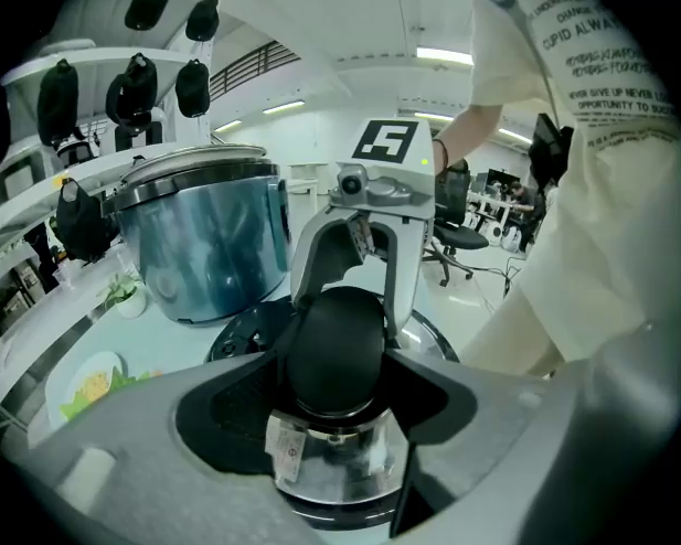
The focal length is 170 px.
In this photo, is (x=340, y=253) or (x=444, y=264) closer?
(x=340, y=253)

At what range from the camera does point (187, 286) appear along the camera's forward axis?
0.148m

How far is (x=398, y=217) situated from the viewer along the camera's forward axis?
0.136 meters

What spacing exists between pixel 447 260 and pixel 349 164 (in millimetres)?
1712

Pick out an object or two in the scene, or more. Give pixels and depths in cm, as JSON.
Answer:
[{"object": "handle", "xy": [333, 343], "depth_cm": 10.0}]

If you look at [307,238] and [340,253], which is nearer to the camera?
[307,238]

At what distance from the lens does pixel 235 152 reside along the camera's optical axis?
0.138 m

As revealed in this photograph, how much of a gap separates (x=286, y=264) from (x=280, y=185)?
0.378ft

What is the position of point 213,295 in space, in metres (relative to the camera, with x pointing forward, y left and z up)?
(0.167, 0.150, -0.027)

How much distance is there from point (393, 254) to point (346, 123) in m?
4.520

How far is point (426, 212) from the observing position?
0.417ft

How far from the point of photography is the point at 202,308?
0.546 feet

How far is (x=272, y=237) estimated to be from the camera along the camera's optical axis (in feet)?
0.685

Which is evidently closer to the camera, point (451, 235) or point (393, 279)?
point (393, 279)

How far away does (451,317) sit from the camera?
1075 millimetres

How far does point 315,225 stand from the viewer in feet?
0.517

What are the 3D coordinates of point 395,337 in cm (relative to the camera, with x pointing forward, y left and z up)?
(11.4, -4.0, -4.7)

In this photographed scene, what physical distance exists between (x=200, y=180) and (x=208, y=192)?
0.045 ft
